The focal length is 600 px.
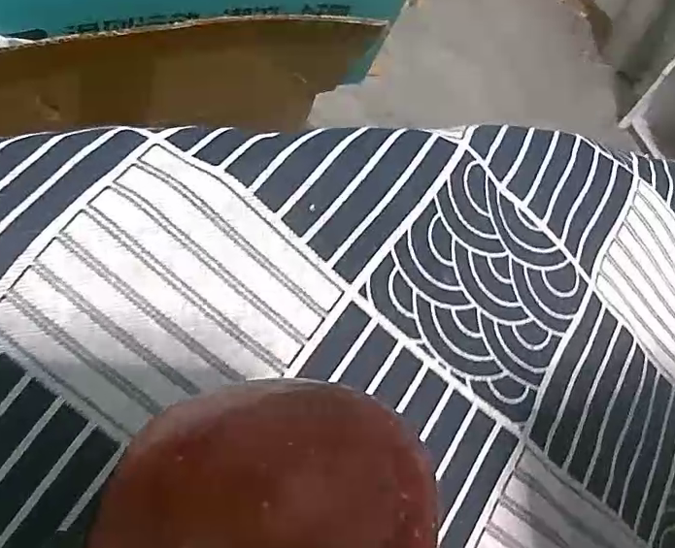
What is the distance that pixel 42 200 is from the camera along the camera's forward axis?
14.6 centimetres

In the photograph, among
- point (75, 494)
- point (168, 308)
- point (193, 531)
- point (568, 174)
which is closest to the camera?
point (193, 531)

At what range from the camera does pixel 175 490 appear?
3.17 inches

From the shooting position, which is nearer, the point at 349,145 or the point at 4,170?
the point at 4,170

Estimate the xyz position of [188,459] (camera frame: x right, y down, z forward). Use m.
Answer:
(-0.022, 0.028, 0.084)

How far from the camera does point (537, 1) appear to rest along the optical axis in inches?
53.18

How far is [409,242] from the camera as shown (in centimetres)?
18.9

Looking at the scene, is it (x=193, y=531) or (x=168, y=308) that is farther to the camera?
(x=168, y=308)

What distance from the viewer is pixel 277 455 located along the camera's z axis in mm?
84

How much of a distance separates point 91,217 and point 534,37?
50.85 inches

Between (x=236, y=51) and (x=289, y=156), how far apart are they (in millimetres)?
221

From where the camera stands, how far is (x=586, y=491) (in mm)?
186

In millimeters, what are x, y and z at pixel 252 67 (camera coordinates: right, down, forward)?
(-53, -142, 385)

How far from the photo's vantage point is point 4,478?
0.12 meters

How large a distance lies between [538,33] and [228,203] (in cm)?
129.6

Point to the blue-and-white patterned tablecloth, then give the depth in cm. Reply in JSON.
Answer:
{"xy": [142, 274], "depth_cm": 15.1}

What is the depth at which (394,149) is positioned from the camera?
0.19 meters

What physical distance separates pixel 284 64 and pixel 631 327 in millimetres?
285
